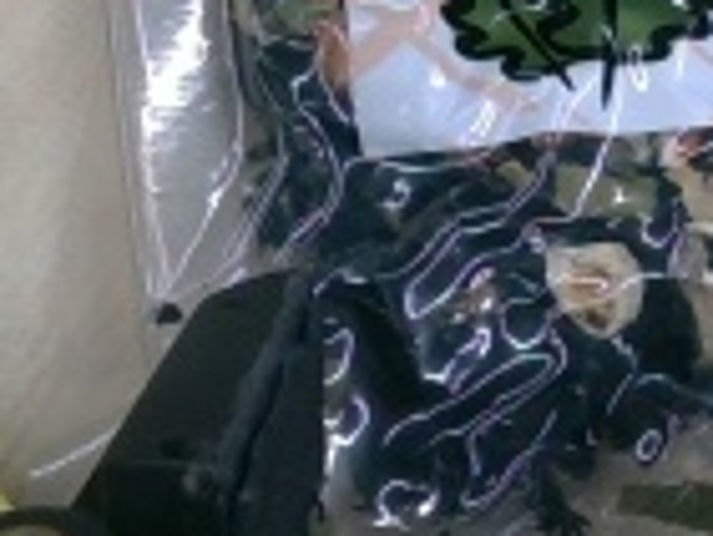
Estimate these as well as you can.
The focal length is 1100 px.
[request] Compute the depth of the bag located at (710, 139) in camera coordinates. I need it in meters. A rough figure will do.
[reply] 0.12 meters
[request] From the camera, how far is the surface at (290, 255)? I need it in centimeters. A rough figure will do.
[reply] 12 centimeters
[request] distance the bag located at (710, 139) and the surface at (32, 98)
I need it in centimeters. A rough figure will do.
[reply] 8 centimeters
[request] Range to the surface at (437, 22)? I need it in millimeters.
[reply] 125 millimeters
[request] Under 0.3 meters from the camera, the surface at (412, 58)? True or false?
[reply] True
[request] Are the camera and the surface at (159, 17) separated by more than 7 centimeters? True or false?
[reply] True
